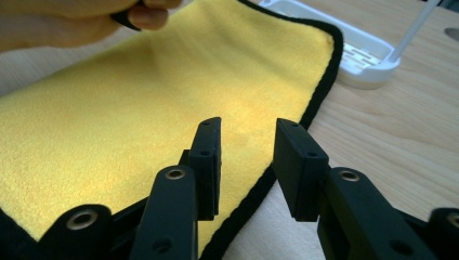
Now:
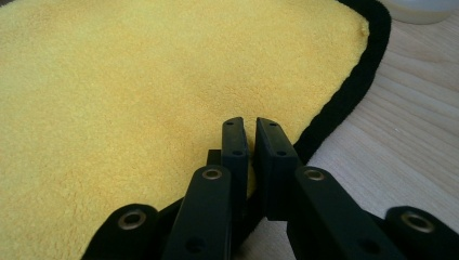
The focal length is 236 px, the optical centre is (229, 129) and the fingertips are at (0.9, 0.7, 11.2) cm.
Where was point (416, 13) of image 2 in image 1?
[361, 82]
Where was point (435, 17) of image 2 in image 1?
[375, 85]
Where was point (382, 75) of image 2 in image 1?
[342, 122]
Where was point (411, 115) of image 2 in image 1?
[363, 149]
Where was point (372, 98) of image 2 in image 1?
[335, 136]
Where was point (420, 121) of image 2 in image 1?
[369, 153]
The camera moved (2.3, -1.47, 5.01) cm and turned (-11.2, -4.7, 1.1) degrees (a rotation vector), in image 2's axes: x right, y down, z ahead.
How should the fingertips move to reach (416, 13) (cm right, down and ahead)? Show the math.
Match in image 1: (361, 82)
Lens distortion: small
Corrected for the turn = (361, 82) rotated by (11.2, 4.7, -1.1) degrees = (396, 24)
Parallax in x = 396 - 416 = -20 px
Pixels from centre = 396 - 229 = 167 px
Depth = (focal length * move right - pixels from centre * move ahead) / parallax = (236 * 2.3 - 167 * 5.01) / (-20) = (542.8 - 836.67) / (-20) = -293.87 / (-20) = 14.7 cm
Right of the camera: about 11.8 cm
Down from the camera: about -7.3 cm
Offset = (right, down, depth) - fingertips = (11.8, -7.3, 14.7) - (0.9, 0.7, 11.2) = (10.9, -8.0, 3.5) cm
Is that point where the fingertips would close? no
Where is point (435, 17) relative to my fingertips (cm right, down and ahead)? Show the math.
Match in image 1: (375, 85)
Lens distortion: small
Corrected for the turn = (375, 85) rotated by (11.2, 4.7, -1.1) degrees = (412, 27)
Parallax in x = 412 - 435 = -23 px
Pixels from centre = 412 - 229 = 183 px
Depth = (focal length * move right - pixels from centre * move ahead) / parallax = (236 * 2.3 - 183 * 5.01) / (-23) = (542.8 - 916.83) / (-23) = -374.03 / (-23) = 16.3 cm
Right of the camera: about 14.4 cm
Down from the camera: about -7.8 cm
Offset = (right, down, depth) - fingertips = (14.4, -7.8, 16.3) - (0.9, 0.7, 11.2) = (13.5, -8.5, 5.1) cm
Is that point where the fingertips would close? no
